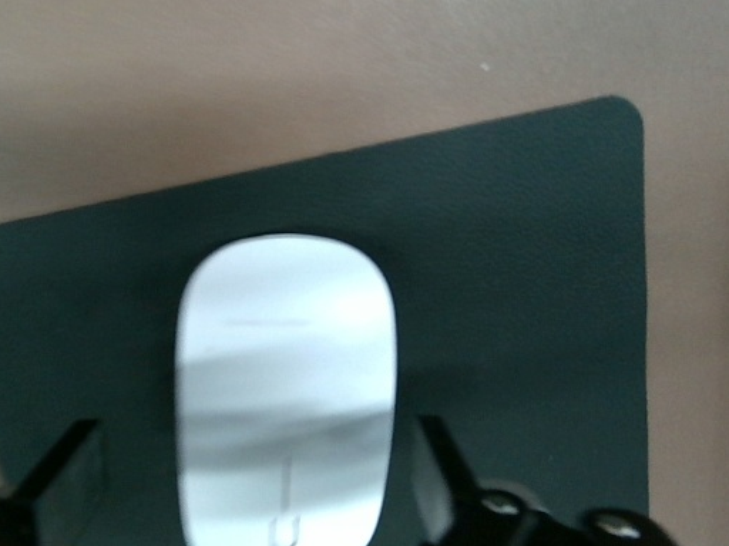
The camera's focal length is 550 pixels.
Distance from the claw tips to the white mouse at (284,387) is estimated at 2.5 centimeters.
